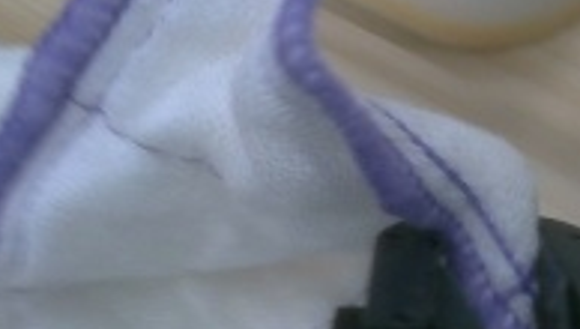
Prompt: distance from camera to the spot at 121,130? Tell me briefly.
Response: 5.6 inches.

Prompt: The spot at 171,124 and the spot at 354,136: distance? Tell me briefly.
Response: Just about 1.8 inches.

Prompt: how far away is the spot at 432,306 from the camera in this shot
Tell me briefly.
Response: Approximately 2.9 inches.

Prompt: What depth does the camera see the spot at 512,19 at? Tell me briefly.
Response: 5.9 inches, roughly.

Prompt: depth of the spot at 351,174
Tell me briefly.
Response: Looks like 4.1 inches.

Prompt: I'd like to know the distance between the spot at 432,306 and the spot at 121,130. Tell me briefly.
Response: My estimate is 3.5 inches.

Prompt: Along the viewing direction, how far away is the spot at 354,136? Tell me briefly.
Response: Somewhere near 3.9 inches.

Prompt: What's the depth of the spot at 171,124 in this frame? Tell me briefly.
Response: That's 5.2 inches.

